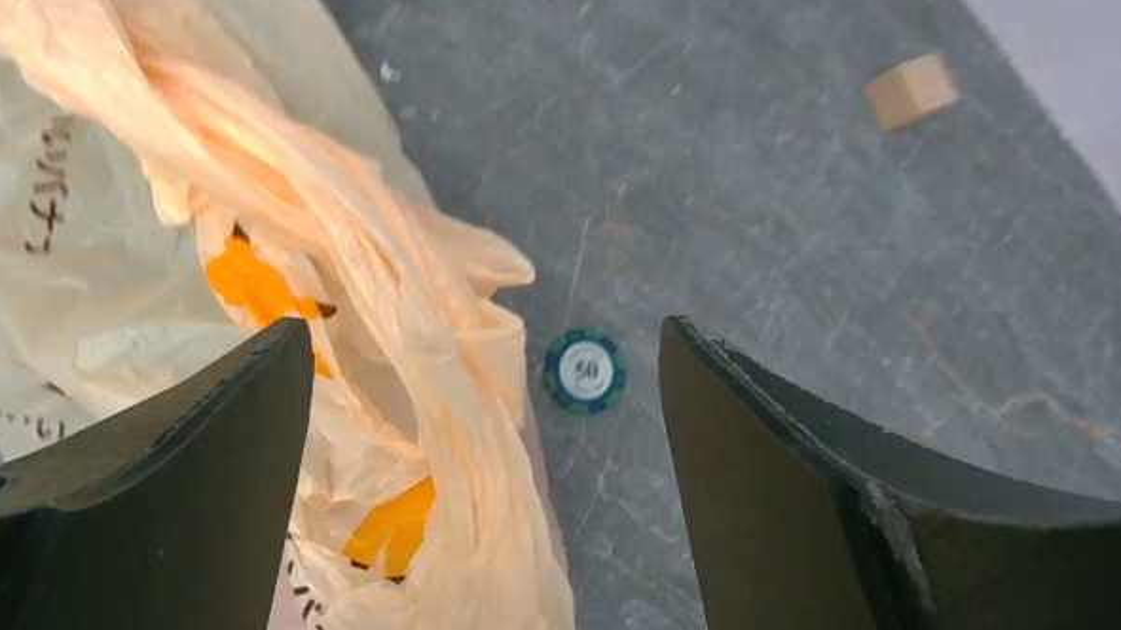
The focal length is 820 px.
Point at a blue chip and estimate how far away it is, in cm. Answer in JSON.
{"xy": [583, 369], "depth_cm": 38.5}
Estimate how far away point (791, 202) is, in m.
0.442
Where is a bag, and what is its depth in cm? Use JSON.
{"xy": [175, 196], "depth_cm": 22.7}
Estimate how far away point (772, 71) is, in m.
0.460
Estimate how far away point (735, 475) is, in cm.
10.5
